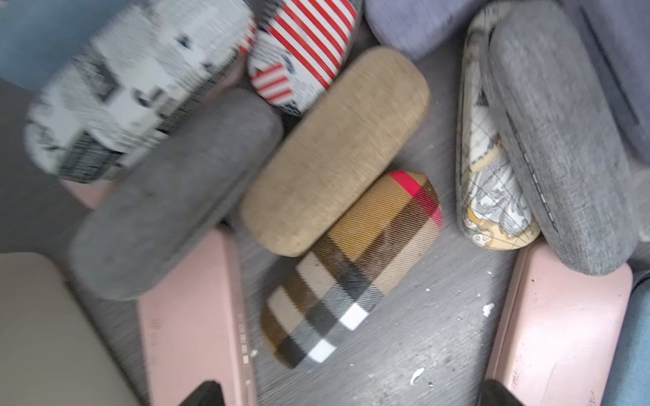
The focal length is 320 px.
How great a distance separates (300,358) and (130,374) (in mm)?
154

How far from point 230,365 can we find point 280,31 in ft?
0.712

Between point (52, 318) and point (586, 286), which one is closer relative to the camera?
point (586, 286)

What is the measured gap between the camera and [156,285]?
21.5 cm

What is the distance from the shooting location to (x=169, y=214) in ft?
0.661

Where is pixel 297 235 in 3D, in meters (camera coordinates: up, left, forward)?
(-0.021, 0.018, 0.218)

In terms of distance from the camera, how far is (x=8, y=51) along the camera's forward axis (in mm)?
209

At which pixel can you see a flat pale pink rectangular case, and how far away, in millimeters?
(198, 341), 226 millimeters

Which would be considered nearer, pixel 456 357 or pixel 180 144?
pixel 180 144

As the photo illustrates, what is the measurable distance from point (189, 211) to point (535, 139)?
207mm

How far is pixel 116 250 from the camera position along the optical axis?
195mm

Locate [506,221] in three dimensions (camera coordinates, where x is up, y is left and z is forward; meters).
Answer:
(-0.012, -0.123, 0.208)

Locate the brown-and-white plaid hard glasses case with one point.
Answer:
[352, 273]

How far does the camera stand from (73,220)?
10.68 inches

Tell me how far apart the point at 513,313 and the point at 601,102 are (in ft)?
0.461

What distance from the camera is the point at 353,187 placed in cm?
21.6

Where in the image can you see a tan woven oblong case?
(335, 150)

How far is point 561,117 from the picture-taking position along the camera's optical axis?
16.8 centimetres

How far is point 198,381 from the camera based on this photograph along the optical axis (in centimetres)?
22.4

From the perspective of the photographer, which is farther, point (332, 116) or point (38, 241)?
point (38, 241)
